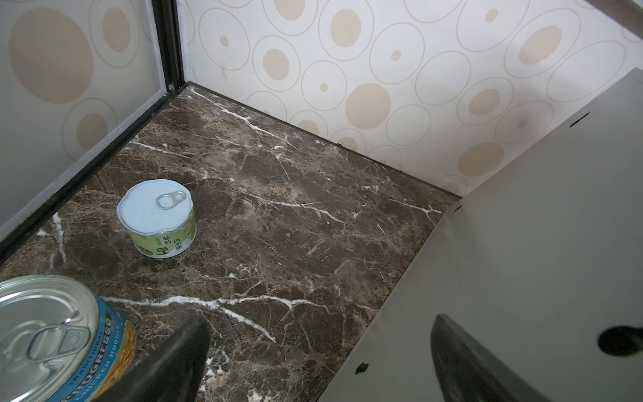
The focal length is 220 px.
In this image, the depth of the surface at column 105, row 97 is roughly 38.0 centimetres.
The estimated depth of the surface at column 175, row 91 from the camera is 52.5 centimetres.
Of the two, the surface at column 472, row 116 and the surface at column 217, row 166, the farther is the surface at column 472, row 116.
